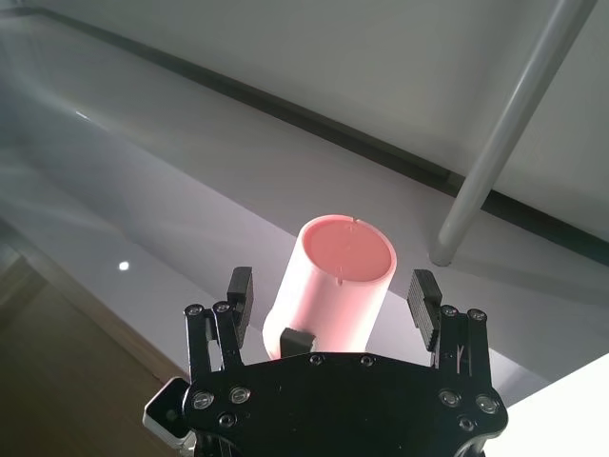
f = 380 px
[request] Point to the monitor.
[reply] I don't see any monitor in this image.
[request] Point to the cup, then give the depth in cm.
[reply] x=343, y=262, 18.3 cm
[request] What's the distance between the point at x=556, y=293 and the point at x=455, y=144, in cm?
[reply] Somewhere around 38.3 cm.
